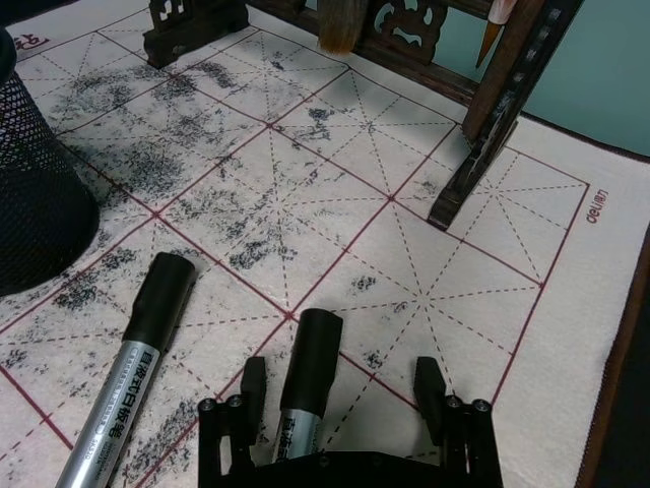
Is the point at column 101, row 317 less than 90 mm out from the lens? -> no
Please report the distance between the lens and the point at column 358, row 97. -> 306 mm
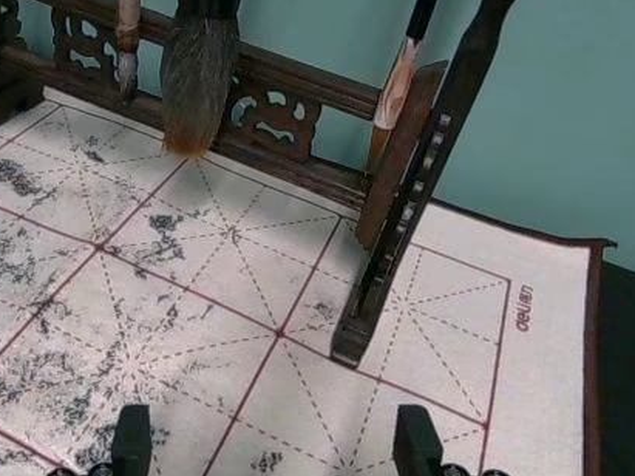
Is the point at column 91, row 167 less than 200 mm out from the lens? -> no
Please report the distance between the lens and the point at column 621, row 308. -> 347 mm
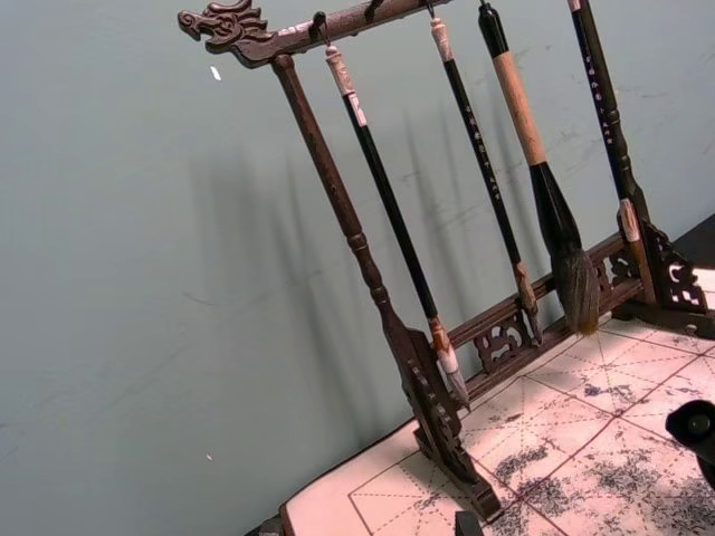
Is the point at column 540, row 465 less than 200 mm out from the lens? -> no
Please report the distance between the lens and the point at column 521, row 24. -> 481 mm
